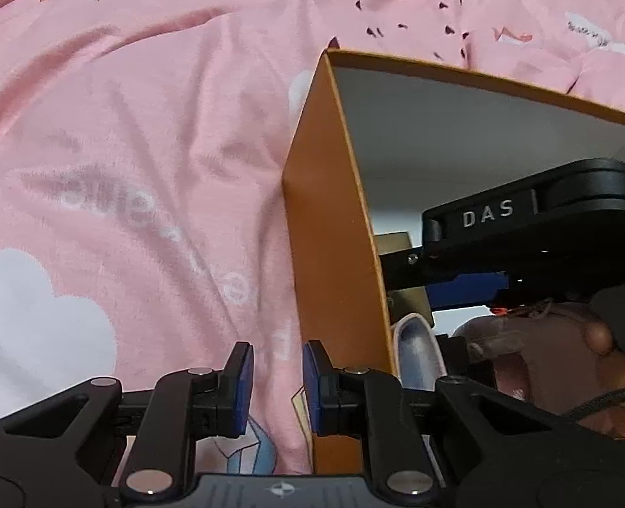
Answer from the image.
Distance of point [283, 201] from camera < 400 millimetres? -> Yes
what depth is point [75, 334] at -> About 159 millimetres
Please tell me the depth of point [590, 188] as seen from the camera. -> About 114 millimetres
